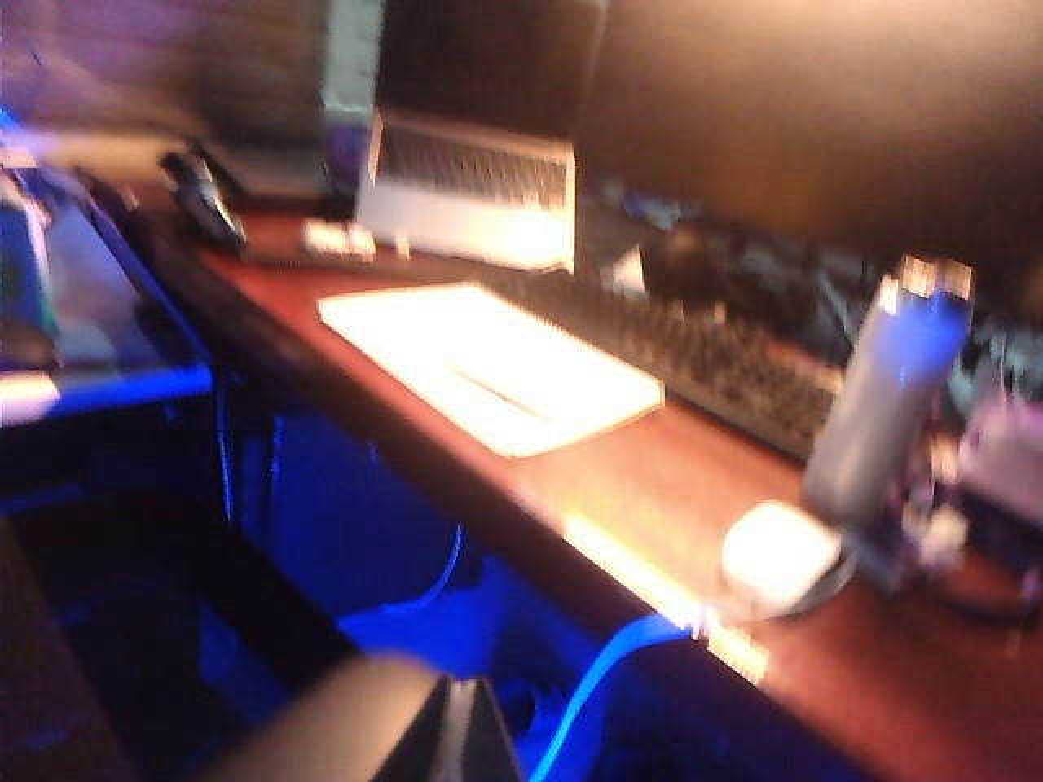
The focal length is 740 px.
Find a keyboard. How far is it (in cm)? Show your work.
Position in the image: (414, 155)
Edges: (382, 150), (565, 190)
Size in pixels = sqrt((565 - 382)^2 + (190 - 150)^2) = 187 px
True size: about 26.5 cm
Depth = focal length * true size / size in pixels = 740 * 26.5 / 187 = 104.9 cm
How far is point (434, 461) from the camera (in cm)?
60.2
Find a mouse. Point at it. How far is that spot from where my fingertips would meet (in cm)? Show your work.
Where the fingertips would meet: pixel (463, 689), depth: about 9.5 cm
Mouse: pixel (26, 349), depth: about 84.4 cm
Ahead = object depth - fingertip depth = 84.4 - 9.5 = 74.9 cm
Right of the fingertips: about -56.9 cm
Down from the fingertips: about -8.7 cm
Distance = sqrt(ahead^2 + right^2 + down^2) = sqrt(74.9^2 + (-56.9)^2 + (-8.7)^2) = 94.5 cm
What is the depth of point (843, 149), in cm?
87.7
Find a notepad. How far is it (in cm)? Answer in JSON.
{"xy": [512, 378], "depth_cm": 70.1}
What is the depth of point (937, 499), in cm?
65.0
